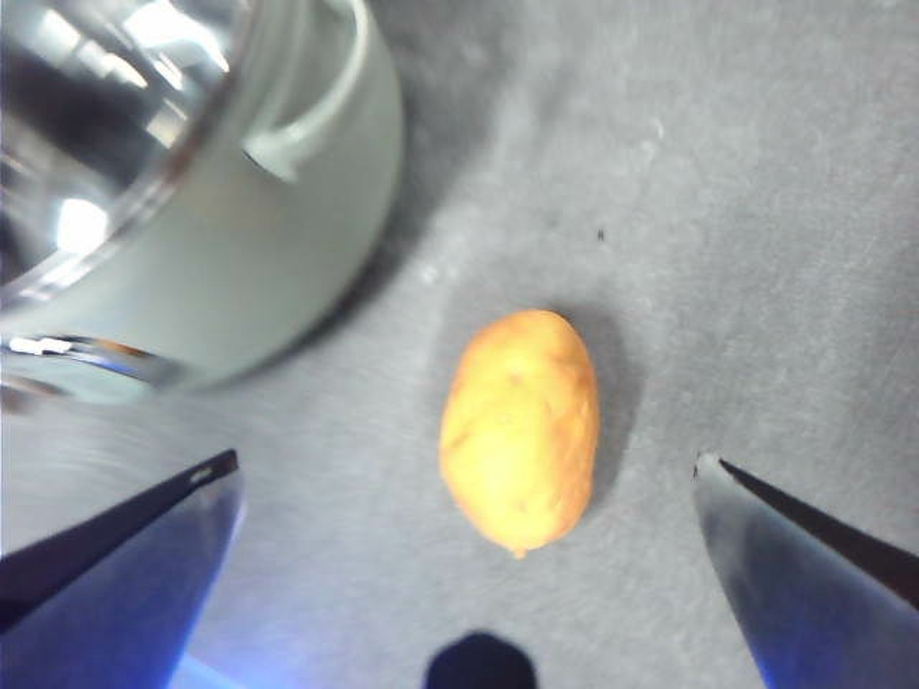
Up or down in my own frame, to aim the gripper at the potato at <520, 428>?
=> down
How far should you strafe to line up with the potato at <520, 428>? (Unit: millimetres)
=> 18 mm right
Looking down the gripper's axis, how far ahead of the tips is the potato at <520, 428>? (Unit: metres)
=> 0.093 m
